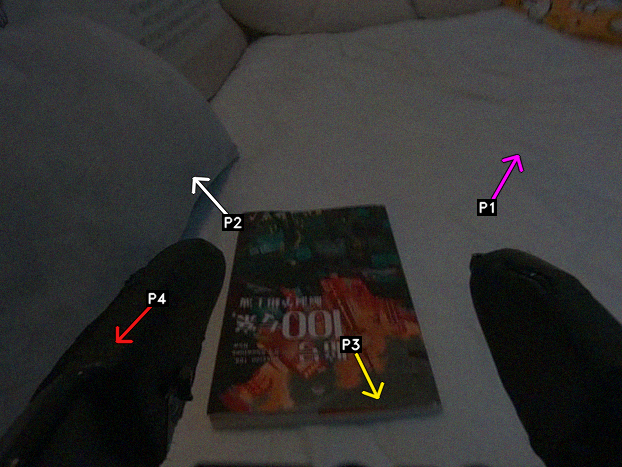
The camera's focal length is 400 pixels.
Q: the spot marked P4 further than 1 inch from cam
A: Yes
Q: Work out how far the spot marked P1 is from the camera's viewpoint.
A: 19.1 inches
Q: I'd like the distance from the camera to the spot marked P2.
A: 15.6 inches
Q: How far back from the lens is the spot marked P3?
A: 9.9 inches
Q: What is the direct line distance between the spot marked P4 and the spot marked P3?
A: 8.7 inches
